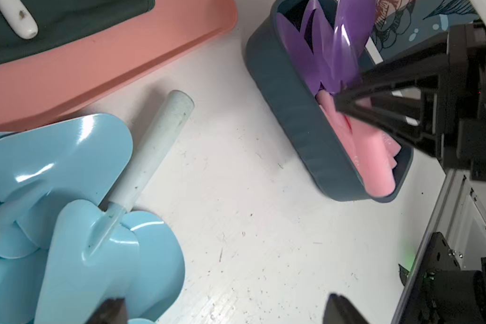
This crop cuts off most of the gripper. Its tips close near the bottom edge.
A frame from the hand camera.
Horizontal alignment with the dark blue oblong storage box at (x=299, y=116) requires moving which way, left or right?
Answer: right
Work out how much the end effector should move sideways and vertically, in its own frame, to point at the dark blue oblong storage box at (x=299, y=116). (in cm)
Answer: 7.9 right / 5.5 down
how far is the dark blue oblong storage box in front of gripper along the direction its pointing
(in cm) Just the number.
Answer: 25.1
